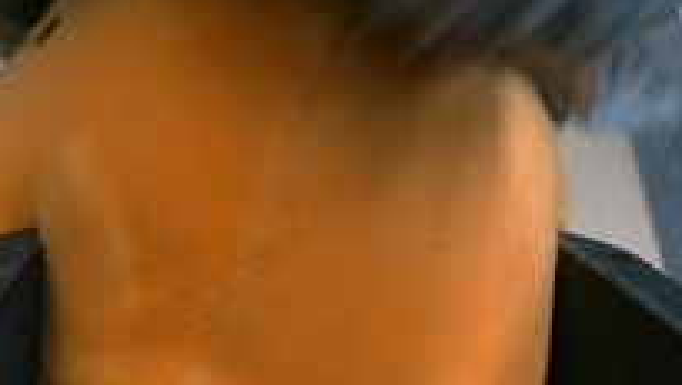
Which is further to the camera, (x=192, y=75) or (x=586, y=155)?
(x=586, y=155)

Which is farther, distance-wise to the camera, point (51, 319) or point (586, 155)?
point (586, 155)

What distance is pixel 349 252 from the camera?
0.244 ft

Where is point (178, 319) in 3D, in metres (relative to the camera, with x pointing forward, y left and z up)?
(0.074, 0.017, -0.013)

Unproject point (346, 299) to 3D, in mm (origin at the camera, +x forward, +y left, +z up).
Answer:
(74, 0, -11)

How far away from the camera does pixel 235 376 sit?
0.073m

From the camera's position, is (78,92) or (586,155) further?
(586,155)

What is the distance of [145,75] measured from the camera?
0.254ft

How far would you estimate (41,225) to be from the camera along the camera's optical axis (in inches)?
3.29

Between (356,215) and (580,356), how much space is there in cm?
3.4

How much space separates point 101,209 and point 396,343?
3.5cm

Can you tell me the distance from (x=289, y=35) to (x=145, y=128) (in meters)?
0.018

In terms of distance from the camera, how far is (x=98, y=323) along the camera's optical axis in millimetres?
77

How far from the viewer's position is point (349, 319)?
74mm

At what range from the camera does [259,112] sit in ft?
0.247

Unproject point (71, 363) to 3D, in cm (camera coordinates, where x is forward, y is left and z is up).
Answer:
(7.8, 3.0, -1.9)

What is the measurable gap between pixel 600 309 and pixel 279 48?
4.6 centimetres

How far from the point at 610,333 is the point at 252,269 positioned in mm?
40

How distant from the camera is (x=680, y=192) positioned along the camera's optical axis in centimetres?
122.6

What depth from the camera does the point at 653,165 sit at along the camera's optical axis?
1.261m
